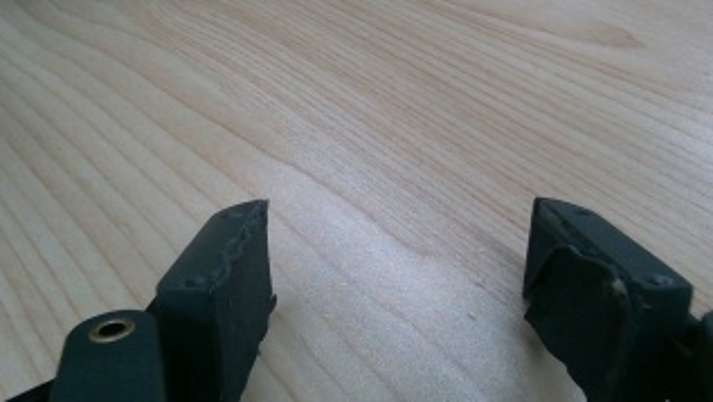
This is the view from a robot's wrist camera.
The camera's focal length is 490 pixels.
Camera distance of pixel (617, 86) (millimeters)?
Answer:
135 mm.
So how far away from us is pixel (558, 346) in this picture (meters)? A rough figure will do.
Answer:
0.08 m.
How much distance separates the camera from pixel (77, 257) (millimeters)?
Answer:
123 mm.
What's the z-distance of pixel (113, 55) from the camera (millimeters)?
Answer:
165 mm.
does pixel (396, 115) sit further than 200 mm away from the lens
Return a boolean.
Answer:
False
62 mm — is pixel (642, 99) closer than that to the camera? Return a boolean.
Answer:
False
